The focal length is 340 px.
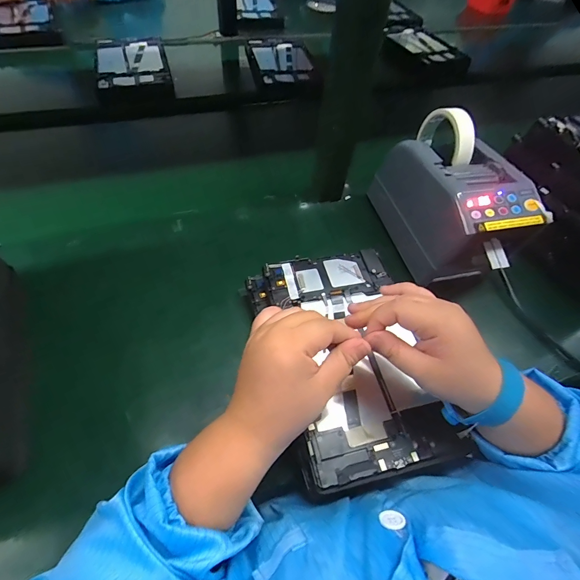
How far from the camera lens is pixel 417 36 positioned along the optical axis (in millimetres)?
1230

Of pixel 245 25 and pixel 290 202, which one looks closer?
pixel 290 202

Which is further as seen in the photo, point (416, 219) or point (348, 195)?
point (348, 195)

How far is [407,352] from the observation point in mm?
259

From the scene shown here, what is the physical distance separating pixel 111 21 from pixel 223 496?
4.772ft

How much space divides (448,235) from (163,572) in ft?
1.299

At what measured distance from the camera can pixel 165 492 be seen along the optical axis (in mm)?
227

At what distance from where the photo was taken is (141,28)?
117.6 centimetres

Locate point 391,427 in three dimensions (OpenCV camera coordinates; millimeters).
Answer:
(94, 127, 311)

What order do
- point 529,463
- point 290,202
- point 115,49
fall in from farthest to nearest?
point 115,49 > point 290,202 > point 529,463

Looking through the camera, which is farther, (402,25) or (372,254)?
(402,25)

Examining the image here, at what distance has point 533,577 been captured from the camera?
181 millimetres

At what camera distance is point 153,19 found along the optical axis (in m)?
1.220

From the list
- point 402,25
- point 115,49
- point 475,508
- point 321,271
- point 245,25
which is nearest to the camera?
point 475,508

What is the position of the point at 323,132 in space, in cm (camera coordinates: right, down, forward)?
(4.7, -22.0, 46.9)

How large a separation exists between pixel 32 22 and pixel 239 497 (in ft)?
3.974

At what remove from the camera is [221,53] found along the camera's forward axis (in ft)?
3.445

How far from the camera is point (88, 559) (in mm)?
213

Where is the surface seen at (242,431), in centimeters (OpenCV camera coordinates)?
(-3.3, 9.8, 23.2)

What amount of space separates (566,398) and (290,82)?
83.6cm

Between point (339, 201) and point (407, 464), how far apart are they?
1.314ft

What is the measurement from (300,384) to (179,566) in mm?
130

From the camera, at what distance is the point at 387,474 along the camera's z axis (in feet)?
0.950
